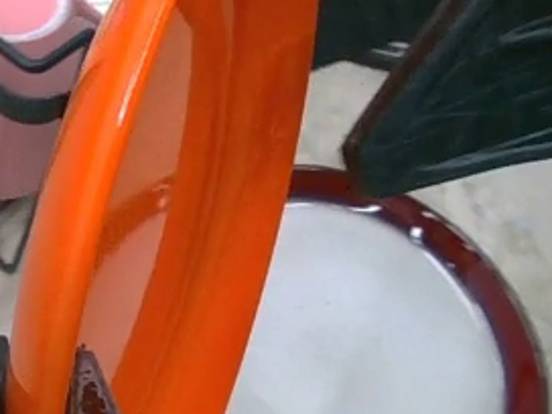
From where the picture was taken, the spot at (x=325, y=43) is about 24 centimeters away.
For the spot at (x=435, y=388) versus the spot at (x=281, y=183), the deeper object is the spot at (x=435, y=388).
The distance from the spot at (x=325, y=43) to the spot at (x=435, y=388) is 26 centimeters.
The camera's distance to the spot at (x=114, y=339) comes out to 18 centimeters.
The z-distance from the camera to the spot at (x=329, y=317) is 46 centimeters.
